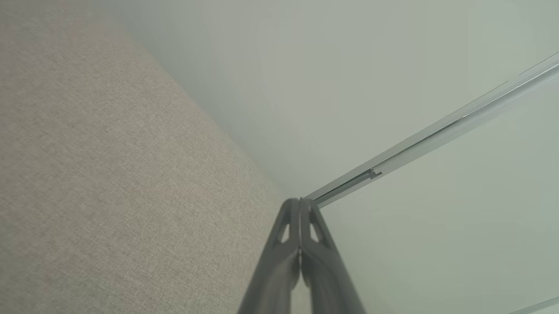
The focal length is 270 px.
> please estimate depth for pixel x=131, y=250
Roughly 20.1 cm.
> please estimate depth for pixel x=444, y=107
Roughly 66.5 cm.
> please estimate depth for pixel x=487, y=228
Roughly 82.3 cm.
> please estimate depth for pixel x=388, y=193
Roughly 80.0 cm.
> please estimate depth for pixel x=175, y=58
Roughly 65.7 cm.
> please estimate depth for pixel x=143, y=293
Roughly 19.0 cm.
